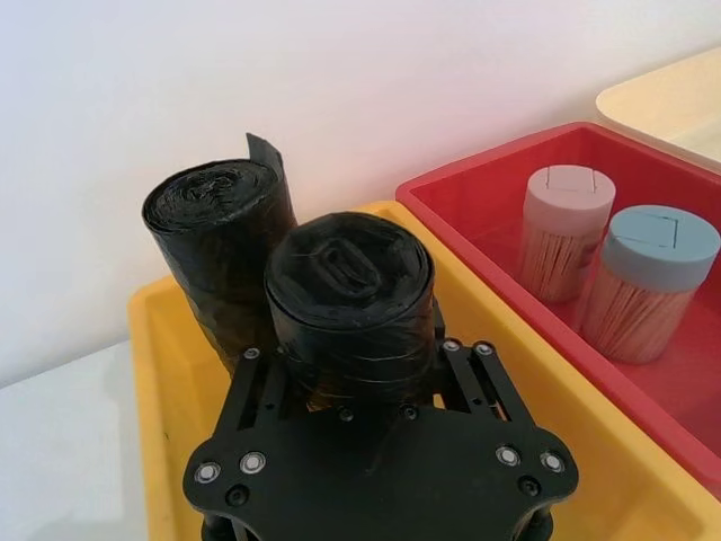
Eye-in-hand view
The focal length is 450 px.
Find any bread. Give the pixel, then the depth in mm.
This photo doesn't show any bread.
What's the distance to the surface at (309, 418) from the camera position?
Its depth is about 117 mm.
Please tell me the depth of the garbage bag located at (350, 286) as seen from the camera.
Around 121 mm.
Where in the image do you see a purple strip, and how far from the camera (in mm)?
No purple strip in view, so I can't say.
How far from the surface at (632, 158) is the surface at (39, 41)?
Roughly 385 mm in a straight line.
